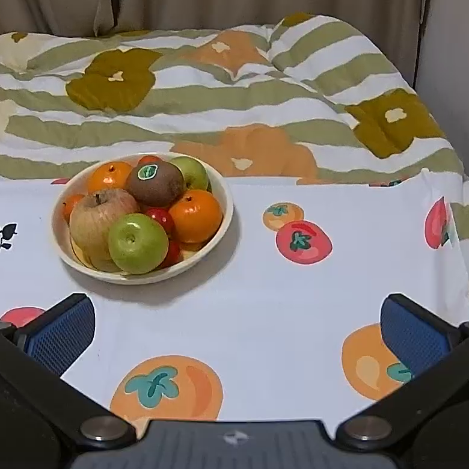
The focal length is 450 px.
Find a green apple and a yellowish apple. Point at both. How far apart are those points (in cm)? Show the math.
Green apple: at (137, 243), depth: about 37.5 cm
Yellowish apple: at (98, 216), depth: about 40.6 cm
Offset across the image: about 4.9 cm
Depth offset = 40.6 - 37.5 = 3.1 cm
Distance = sqrt(offset across the image^2 + depth offset^2) = sqrt(4.9^2 + 3.1^2) = 5.8 cm
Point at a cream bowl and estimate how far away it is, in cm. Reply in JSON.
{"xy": [224, 216], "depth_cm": 46.1}
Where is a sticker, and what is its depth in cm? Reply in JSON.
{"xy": [148, 172], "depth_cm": 44.1}
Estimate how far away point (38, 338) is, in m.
0.09
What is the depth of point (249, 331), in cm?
38.8
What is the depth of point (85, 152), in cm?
92.3
